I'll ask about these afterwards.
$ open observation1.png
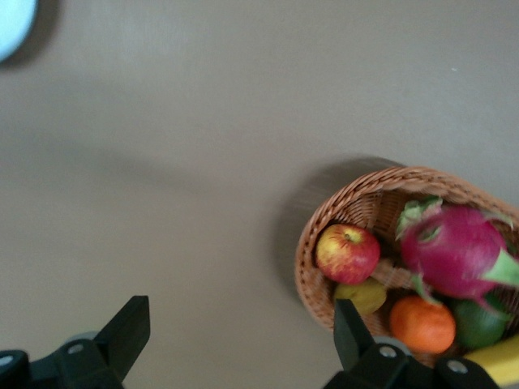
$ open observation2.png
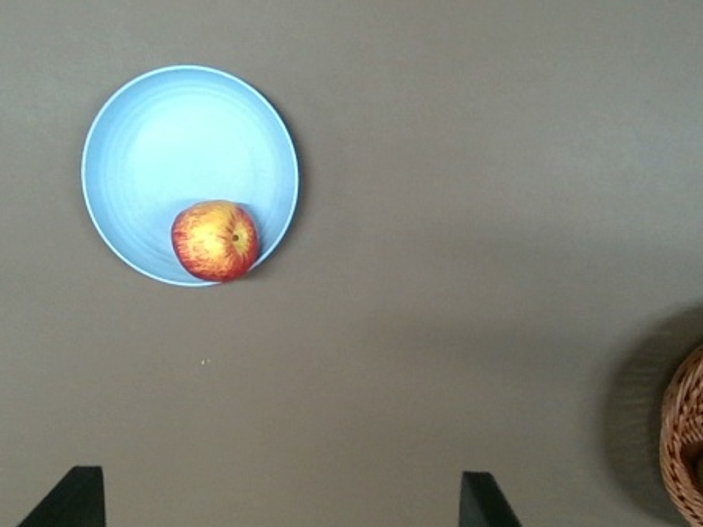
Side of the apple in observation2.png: left.
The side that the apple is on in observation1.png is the right.
